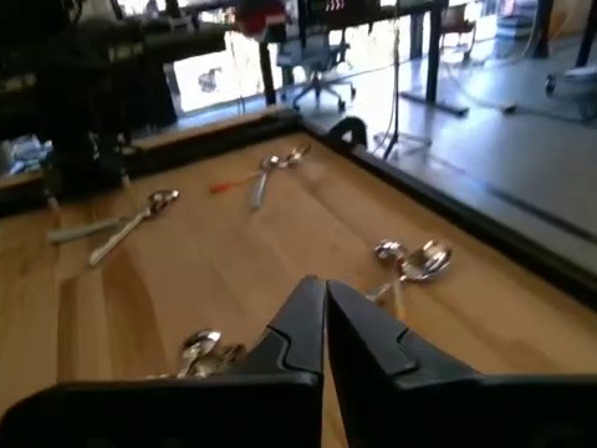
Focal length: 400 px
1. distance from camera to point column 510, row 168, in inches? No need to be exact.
91 in
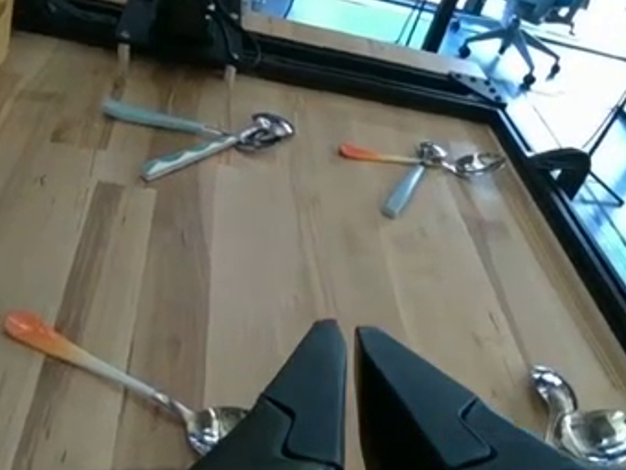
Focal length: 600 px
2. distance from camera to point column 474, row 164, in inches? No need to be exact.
24 in
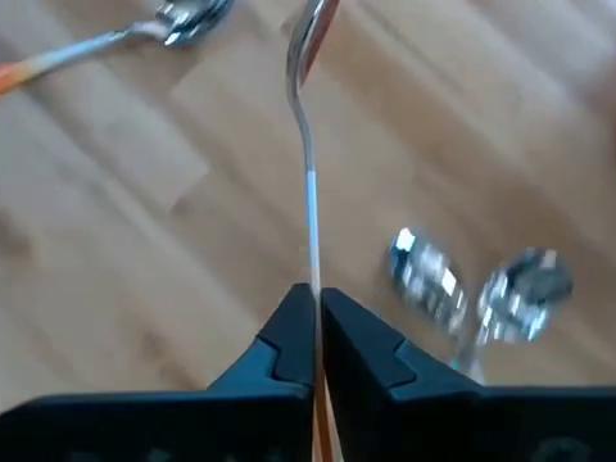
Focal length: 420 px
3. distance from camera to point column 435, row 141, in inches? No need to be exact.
10 in
